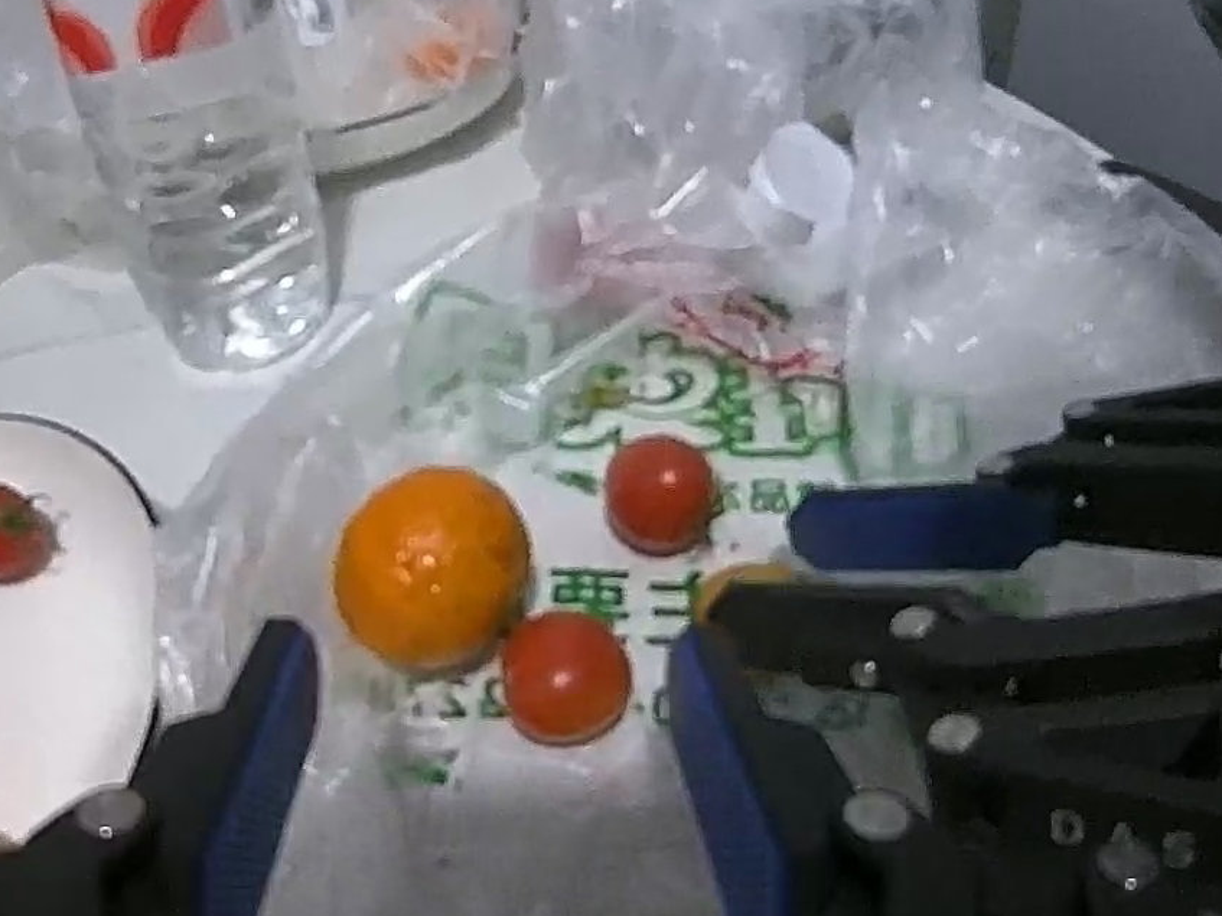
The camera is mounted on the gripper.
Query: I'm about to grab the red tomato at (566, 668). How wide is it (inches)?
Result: ~1.0 inches
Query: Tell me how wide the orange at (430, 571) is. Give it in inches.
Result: ~1.6 inches
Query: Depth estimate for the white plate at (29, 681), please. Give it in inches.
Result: ~7.7 inches
